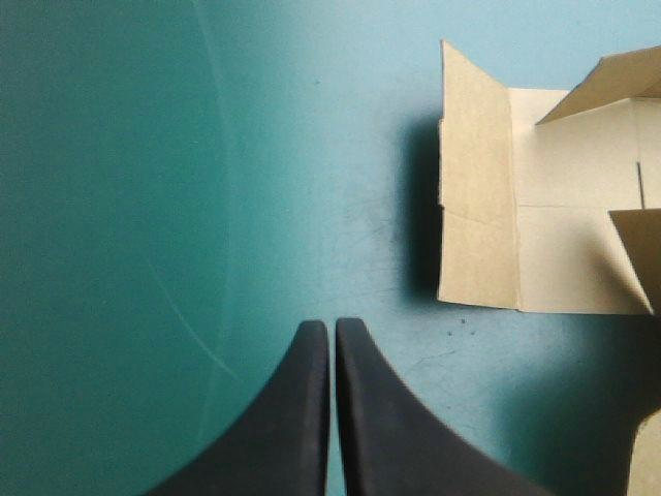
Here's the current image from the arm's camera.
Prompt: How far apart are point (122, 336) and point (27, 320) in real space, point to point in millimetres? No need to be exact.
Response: I get 62mm.

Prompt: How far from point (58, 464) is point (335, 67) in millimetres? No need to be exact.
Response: I get 339mm.

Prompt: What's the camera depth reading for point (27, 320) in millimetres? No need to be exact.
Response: The camera is 347mm from point (27, 320).

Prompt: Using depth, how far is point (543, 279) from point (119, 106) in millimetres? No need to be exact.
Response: Looks like 329mm.

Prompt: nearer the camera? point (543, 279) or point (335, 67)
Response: Point (543, 279) is nearer.

